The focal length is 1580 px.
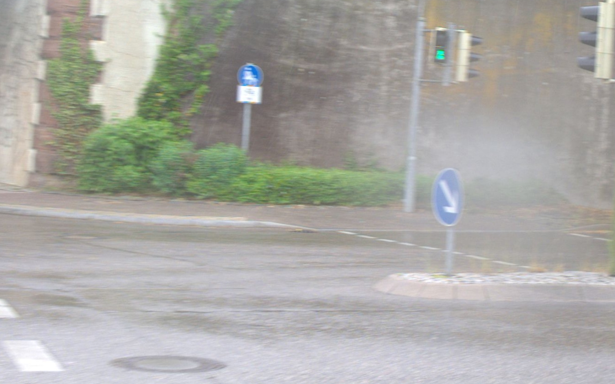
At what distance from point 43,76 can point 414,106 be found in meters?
7.86

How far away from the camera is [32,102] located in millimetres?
32887

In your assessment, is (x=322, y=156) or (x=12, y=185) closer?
(x=322, y=156)

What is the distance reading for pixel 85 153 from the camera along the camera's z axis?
102 ft

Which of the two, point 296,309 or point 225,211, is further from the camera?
point 225,211

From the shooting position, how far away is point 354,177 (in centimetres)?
2796

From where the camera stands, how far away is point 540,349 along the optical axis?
503 inches

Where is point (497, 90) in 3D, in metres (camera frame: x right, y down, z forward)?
(3.50, -1.86, 29.24)

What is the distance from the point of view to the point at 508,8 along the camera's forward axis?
29416 mm

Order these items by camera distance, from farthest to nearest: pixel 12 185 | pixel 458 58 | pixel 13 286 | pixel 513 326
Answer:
pixel 12 185, pixel 458 58, pixel 13 286, pixel 513 326

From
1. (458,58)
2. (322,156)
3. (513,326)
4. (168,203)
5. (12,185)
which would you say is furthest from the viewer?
(12,185)

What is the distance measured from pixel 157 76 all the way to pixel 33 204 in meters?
4.90

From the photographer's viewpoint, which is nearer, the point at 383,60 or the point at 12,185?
the point at 383,60

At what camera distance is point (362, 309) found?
1488cm

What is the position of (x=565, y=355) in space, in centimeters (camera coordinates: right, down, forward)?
(198, 125, 1227)

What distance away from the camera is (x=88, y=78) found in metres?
31.0

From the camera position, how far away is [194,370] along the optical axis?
10734 millimetres

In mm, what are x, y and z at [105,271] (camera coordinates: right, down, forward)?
(-2378, 921, 18568)

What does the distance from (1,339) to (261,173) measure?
15940 millimetres

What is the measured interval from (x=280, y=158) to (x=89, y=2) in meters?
4.89

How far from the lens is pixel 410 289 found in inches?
632

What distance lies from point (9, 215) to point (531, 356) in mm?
16644

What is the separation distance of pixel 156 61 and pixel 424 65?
558cm
